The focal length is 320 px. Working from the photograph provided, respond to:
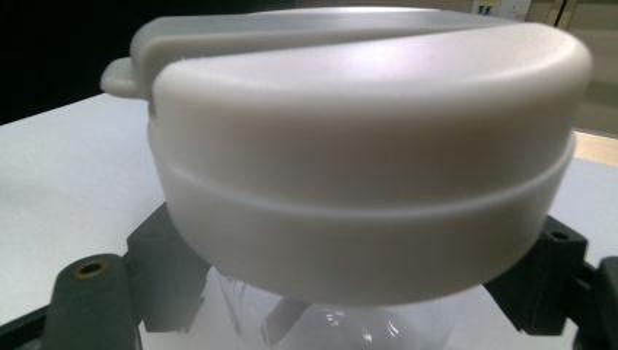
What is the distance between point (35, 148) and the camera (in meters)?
0.292

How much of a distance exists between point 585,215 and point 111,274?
247mm

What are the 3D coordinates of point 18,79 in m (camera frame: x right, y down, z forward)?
(-0.527, -0.173, 0.572)

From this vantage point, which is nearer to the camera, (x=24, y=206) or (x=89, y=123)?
(x=24, y=206)

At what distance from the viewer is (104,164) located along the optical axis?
263 millimetres

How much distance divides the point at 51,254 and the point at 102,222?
0.101ft

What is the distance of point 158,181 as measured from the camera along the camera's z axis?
0.784ft

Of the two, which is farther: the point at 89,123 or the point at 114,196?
the point at 89,123

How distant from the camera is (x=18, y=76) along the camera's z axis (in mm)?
573

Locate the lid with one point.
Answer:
(365,168)

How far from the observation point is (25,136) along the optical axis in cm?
31.3

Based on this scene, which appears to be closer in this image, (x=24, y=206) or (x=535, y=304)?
(x=535, y=304)

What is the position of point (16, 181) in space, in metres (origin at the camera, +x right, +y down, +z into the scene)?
(-0.228, 0.005, 0.246)

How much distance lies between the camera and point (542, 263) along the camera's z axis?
7.0 centimetres

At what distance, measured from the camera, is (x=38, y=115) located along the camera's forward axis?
1.175ft

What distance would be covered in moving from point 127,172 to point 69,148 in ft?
0.292

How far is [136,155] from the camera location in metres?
0.273

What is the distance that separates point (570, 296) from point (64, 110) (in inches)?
18.38
